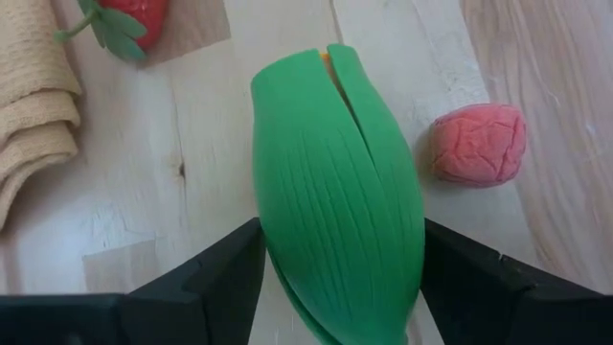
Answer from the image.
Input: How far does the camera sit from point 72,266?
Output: 0.139 meters
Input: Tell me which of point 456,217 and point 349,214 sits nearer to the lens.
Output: Point 349,214
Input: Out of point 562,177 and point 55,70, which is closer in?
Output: Point 562,177
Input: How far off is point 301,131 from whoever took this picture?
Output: 0.077 meters
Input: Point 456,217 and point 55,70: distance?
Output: 0.166 meters
